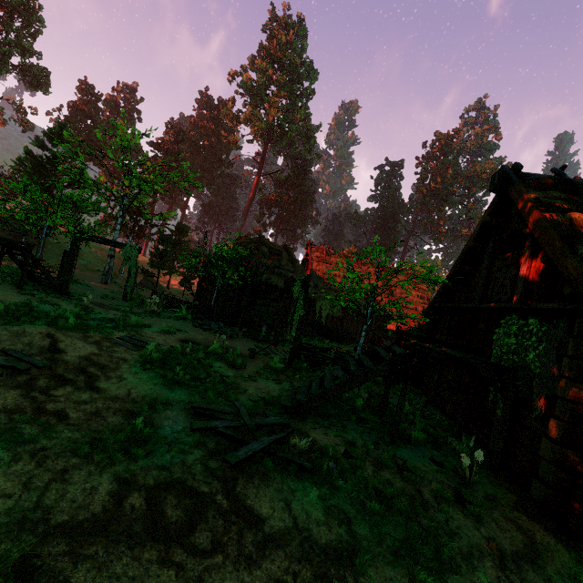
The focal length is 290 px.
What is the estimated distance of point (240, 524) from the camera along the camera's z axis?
3607mm

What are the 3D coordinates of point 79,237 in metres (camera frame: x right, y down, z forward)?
(-11.95, -3.06, 16.45)

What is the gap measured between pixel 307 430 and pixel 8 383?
228 inches

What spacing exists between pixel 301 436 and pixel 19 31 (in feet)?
192

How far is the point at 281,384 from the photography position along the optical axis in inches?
334

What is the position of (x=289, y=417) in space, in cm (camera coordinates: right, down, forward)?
(-5, 283, 654)

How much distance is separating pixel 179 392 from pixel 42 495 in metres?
3.52

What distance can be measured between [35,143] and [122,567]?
127 feet

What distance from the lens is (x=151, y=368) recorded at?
7.64 metres

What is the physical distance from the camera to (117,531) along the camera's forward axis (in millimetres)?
3100

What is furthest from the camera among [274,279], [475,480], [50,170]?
[50,170]

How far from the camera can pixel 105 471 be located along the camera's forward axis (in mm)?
3836

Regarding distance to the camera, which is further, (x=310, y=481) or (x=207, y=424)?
(x=207, y=424)

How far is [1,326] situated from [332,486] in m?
9.04

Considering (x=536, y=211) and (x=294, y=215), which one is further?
(x=294, y=215)

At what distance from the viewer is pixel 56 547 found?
2.79 metres

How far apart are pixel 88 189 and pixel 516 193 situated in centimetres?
3276

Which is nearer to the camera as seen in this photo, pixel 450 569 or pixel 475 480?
pixel 450 569

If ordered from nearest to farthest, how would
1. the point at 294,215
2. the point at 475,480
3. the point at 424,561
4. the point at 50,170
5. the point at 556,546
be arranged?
1. the point at 424,561
2. the point at 556,546
3. the point at 475,480
4. the point at 50,170
5. the point at 294,215

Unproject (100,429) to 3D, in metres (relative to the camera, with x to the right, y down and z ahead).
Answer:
(-3.12, 2.26, 4.77)

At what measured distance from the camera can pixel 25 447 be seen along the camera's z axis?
155 inches

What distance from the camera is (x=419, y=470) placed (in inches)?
220

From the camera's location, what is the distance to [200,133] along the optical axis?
5672 cm
